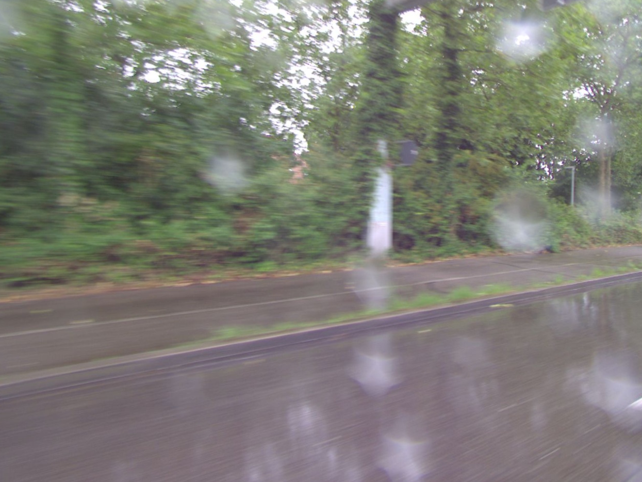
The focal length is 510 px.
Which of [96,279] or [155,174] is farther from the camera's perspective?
[155,174]

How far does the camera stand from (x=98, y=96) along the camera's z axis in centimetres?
1032

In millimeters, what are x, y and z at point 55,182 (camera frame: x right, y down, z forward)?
(-4322, -936, 8718)

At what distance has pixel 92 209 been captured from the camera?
900 centimetres

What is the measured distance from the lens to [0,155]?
399 inches

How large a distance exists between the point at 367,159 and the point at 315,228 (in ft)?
7.00

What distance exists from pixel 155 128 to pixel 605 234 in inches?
683

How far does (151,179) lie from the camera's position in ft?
32.5

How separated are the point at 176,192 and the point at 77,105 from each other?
222 centimetres

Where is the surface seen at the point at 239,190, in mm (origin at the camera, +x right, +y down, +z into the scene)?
(-1757, -1080, 11335)

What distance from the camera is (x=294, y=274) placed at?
1032 centimetres

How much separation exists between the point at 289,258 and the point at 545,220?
33.7 feet

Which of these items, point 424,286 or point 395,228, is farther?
point 395,228

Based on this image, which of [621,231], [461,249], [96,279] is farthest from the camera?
[621,231]

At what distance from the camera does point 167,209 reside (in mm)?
10200

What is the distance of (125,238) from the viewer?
887cm

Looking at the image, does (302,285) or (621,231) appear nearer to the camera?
(302,285)

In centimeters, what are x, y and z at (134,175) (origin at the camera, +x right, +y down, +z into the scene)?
(-361, -123, 1023)

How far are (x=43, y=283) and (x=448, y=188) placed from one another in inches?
413

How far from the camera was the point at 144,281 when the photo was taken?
8.82m

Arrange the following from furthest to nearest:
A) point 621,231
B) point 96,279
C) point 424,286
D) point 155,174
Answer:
point 621,231 → point 155,174 → point 424,286 → point 96,279

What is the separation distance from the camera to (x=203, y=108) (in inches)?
550

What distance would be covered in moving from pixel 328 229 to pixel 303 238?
0.72 metres
